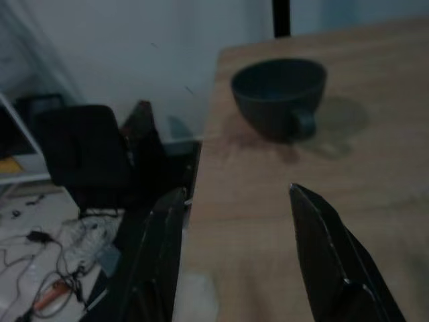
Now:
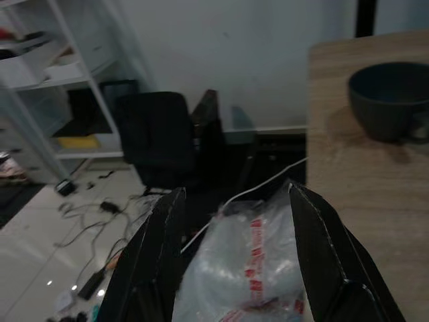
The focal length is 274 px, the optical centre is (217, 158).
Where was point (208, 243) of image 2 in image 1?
hidden
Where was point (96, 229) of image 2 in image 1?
[22, 264]
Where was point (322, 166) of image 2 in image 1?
[212, 174]
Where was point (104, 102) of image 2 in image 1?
[21, 120]
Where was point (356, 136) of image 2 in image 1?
[251, 138]
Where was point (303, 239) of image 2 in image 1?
on the gripper
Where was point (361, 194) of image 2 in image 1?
[245, 202]
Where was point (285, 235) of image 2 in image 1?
hidden
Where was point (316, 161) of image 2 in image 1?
[207, 168]
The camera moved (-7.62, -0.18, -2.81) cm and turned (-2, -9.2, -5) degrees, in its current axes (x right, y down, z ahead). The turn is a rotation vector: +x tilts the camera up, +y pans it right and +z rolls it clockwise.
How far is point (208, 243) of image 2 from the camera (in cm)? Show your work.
In image 1: hidden, so can't triangulate
Depth by eye: about 78.1 cm
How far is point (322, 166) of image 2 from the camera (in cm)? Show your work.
In image 1: (212, 174)
Lens distortion: small
Corrected for the turn = (212, 174) rotated by (2, 9.2, 5) degrees = (255, 166)
Shift in x = 255 - 322 = -67 px
Pixels from centre = 255 - 217 = 38 px
Depth = (focal length * move right - pixels from centre * move ahead) / shift = (274 * (-7.62) - 38 * (-2.81)) / (-67) = (-2087.88 - (-106.78)) / (-67) = -1981.1 / (-67) = 29.6 cm
